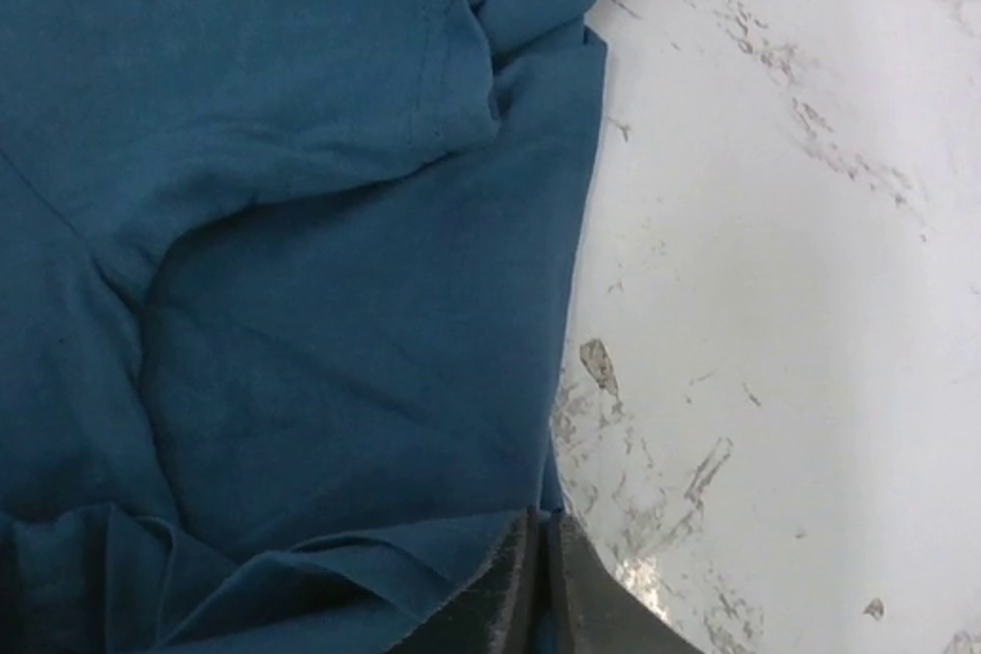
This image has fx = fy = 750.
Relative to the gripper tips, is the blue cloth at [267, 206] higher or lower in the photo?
higher
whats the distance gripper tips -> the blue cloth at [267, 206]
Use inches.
4.1 inches
